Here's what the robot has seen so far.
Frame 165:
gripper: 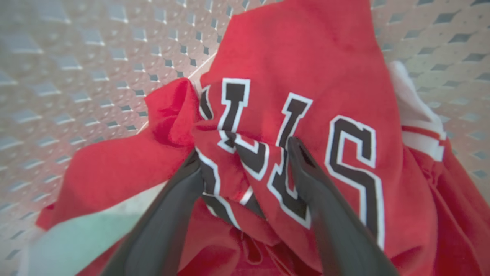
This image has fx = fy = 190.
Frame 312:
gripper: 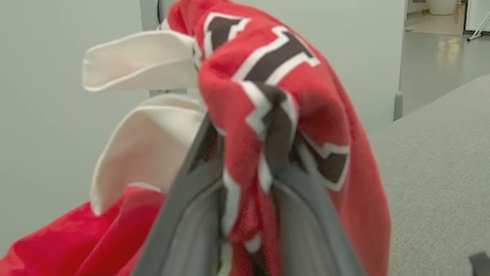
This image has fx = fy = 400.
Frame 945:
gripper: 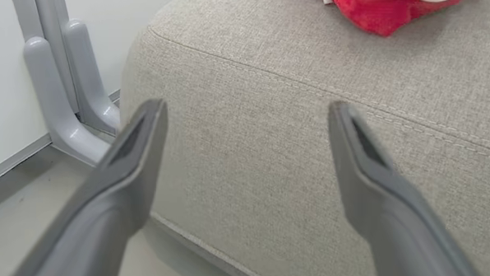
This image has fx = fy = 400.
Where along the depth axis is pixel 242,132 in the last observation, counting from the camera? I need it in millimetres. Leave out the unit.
328

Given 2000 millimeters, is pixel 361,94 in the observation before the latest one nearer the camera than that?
Yes

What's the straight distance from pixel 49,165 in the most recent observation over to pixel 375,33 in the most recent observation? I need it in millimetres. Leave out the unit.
583

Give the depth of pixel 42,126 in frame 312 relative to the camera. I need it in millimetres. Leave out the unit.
579

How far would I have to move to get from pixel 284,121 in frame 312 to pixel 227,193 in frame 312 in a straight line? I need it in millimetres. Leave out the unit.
17

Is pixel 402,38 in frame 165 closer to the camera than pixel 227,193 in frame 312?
No

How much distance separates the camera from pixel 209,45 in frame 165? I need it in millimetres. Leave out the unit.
119

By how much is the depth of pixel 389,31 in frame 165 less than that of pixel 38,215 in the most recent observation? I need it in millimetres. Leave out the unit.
505

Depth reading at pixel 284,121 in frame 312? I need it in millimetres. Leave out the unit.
76

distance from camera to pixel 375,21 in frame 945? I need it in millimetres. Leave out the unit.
310

